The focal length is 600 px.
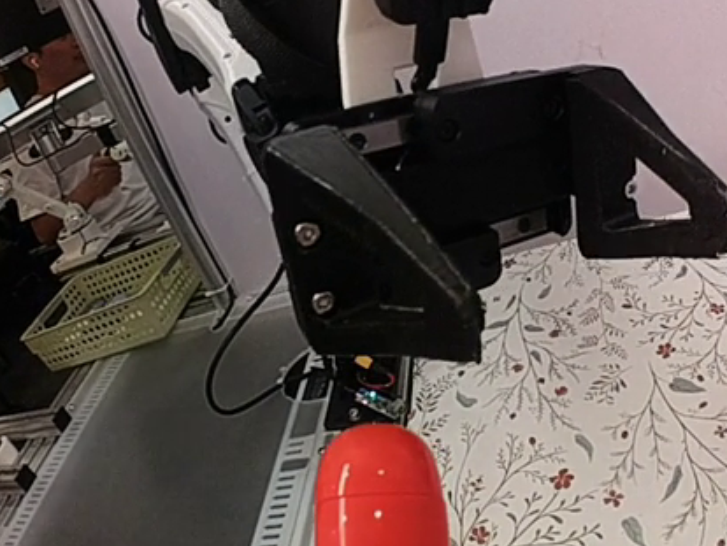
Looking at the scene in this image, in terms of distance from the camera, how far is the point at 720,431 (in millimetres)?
398

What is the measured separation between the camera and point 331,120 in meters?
0.188

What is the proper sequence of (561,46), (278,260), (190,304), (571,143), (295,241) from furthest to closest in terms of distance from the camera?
(190,304) → (278,260) → (561,46) → (571,143) → (295,241)

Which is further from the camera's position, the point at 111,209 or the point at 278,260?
the point at 111,209

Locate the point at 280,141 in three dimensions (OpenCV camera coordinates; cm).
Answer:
(-2.2, -3.5, 15.4)

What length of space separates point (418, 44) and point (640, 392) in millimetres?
401

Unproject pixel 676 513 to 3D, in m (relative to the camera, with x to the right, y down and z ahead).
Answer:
(0.220, 0.170, 0.359)

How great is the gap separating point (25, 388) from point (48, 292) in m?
1.054

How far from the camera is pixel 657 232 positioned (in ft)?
0.544

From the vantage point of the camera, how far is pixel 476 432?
504 mm

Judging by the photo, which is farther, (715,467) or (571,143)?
(715,467)

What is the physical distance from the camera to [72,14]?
656 millimetres

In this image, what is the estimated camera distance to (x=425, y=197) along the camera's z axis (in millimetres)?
196

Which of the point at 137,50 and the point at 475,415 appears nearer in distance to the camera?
the point at 475,415

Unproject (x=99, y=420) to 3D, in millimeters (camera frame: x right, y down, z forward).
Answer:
(-359, 199, 744)

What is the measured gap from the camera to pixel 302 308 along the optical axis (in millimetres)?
168

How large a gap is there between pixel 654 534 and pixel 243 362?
525 millimetres

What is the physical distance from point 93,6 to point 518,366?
671 millimetres

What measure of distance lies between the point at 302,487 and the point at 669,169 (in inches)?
17.93

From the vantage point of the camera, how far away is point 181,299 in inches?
36.25

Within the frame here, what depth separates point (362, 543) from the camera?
75 mm

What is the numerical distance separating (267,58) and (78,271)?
1.234 metres

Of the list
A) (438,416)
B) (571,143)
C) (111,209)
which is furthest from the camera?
(111,209)
